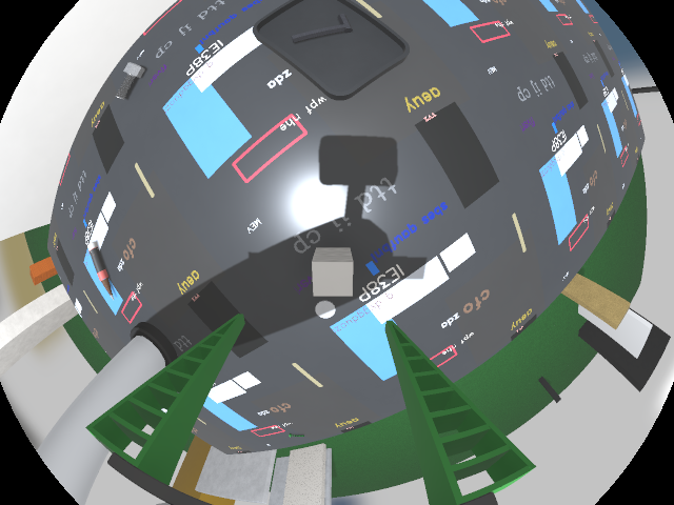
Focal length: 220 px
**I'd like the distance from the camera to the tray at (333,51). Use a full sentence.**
The tray at (333,51) has a depth from the camera of 5.9 inches.

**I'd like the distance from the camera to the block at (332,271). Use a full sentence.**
The block at (332,271) has a depth from the camera of 6.6 inches.

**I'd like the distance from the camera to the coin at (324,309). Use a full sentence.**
The coin at (324,309) has a depth from the camera of 8.8 inches.

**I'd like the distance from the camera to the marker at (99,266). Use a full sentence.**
The marker at (99,266) has a depth from the camera of 7.8 inches.

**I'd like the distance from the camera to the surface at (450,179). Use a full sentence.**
The surface at (450,179) has a depth from the camera of 7.4 inches.

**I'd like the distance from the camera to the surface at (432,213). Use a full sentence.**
The surface at (432,213) has a depth from the camera of 7.7 inches.

